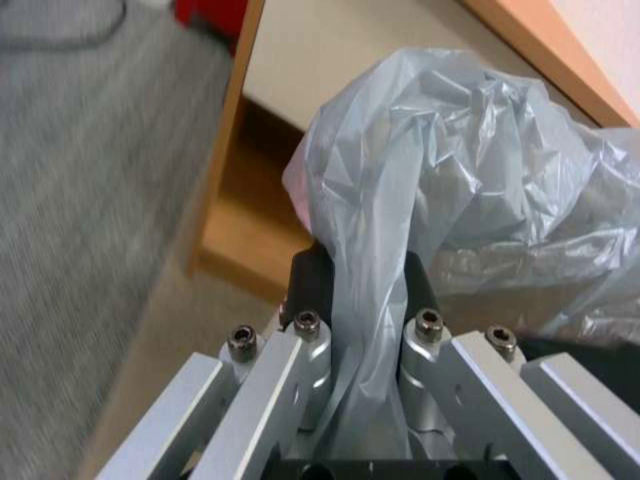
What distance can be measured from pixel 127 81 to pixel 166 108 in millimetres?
77

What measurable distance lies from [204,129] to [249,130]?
0.110m

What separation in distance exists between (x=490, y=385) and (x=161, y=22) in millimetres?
867

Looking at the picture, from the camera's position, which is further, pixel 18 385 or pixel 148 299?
pixel 148 299

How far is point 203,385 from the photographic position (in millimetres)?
77

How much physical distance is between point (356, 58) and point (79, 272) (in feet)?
1.357

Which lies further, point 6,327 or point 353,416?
point 6,327

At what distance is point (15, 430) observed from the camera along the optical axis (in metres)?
0.338

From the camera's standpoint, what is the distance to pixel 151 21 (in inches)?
28.22

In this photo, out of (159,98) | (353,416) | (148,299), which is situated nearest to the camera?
(353,416)

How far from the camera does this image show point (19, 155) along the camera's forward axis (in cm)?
45.9

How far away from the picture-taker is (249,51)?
293 mm

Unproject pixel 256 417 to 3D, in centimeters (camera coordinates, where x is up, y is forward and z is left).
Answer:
(-2.8, 6.7, 1.3)

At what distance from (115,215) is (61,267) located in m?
0.090

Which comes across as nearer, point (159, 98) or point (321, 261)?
point (321, 261)

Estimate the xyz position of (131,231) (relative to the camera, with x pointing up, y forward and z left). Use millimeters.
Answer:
(8, 489, 286)

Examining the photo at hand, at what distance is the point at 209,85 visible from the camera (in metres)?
0.716

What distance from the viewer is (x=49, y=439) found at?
1.135 feet

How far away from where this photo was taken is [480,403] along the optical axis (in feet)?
0.239

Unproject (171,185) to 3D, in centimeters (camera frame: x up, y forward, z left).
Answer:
(6.9, 55.7, 25.6)

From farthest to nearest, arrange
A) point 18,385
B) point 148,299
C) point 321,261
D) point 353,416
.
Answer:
point 148,299
point 18,385
point 321,261
point 353,416

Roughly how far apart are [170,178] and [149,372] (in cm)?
25.7

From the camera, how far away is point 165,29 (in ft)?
2.380
